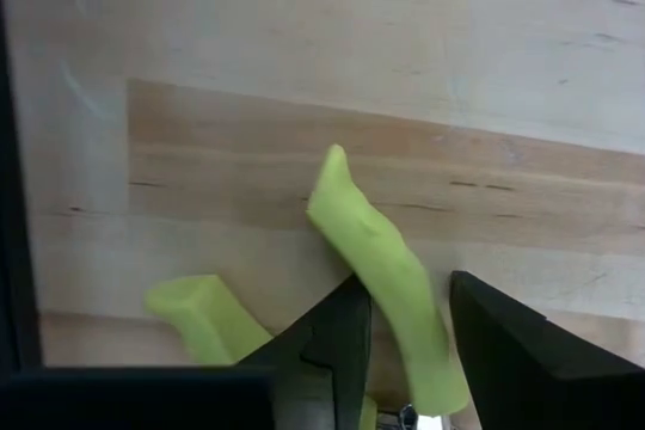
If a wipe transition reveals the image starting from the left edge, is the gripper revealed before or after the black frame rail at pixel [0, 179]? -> after
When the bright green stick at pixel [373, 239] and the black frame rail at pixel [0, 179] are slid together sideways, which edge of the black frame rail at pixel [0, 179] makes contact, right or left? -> right
